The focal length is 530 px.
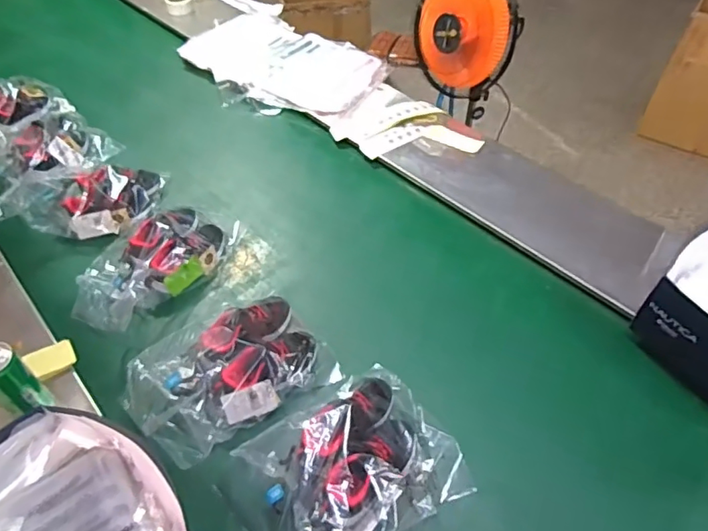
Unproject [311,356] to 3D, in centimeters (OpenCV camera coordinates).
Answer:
(-6.9, 14.6, 84.3)

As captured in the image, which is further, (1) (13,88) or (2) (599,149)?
(2) (599,149)

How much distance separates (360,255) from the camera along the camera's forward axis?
1.068 meters

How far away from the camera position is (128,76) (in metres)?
1.685

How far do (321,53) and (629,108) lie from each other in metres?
1.613

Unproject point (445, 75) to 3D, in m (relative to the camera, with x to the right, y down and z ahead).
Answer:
(0.242, -0.506, 1.419)

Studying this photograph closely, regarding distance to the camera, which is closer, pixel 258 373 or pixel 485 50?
pixel 258 373

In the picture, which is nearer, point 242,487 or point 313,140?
point 242,487

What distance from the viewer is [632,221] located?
108.0 cm

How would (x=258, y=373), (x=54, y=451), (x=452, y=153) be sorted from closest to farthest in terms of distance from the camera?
(x=54, y=451) < (x=258, y=373) < (x=452, y=153)

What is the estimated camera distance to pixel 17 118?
1.209 meters

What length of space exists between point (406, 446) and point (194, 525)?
306mm

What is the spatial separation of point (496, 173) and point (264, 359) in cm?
68.8

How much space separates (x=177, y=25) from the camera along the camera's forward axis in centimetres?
164.2

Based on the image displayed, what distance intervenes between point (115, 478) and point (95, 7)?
1.668m

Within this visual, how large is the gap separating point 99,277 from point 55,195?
0.239 meters

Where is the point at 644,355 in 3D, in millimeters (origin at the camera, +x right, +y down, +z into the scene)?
(467, 146, 880)

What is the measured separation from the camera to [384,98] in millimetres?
1324

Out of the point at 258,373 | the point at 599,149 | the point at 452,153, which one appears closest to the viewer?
the point at 258,373

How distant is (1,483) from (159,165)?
2.574 feet

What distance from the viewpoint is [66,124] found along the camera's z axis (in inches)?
47.08

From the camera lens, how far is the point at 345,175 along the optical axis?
3.917ft

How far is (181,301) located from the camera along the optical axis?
3.059 feet
